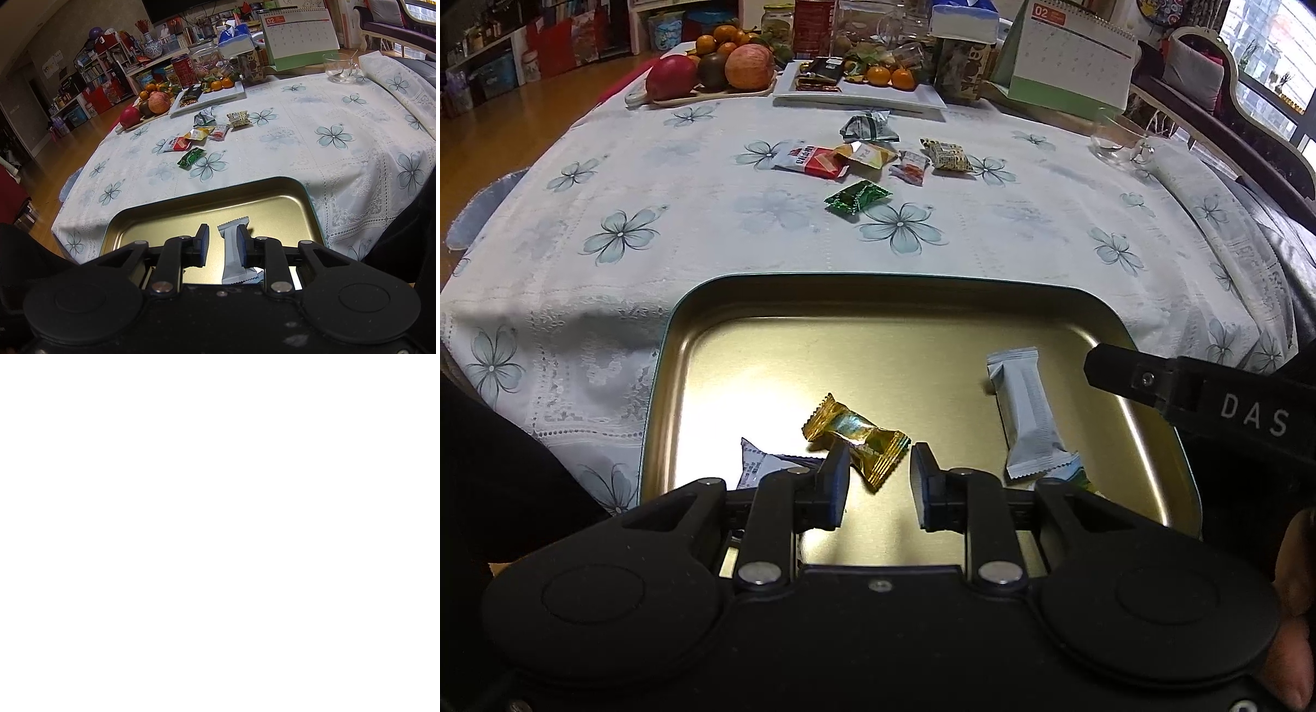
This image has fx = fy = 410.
The red-white packet seen at (809,161) is at a depth of 384 mm.
The gold metal tray seen at (878,306) is at a depth of 275 mm.
The tissue box seen at (961,24) is at a depth of 446 mm.
The grey-white bar seen at (1029,415) is at a depth of 228 mm.
